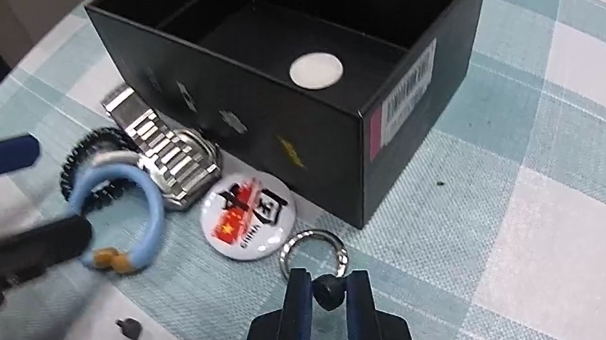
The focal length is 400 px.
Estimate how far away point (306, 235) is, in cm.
16.7
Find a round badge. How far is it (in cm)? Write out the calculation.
Location: (248, 214)
Edges: (200, 216), (295, 216)
Apparent span = 295 - 200 = 95 px
Actual span ≈ 4.2 cm
Depth = focal length · actual span / apparent span = 400 · 4.2 / 95 = 17.7 cm
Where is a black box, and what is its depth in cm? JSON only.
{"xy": [205, 29], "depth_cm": 24.7}
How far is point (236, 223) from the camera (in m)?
0.17
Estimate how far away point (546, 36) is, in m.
0.23
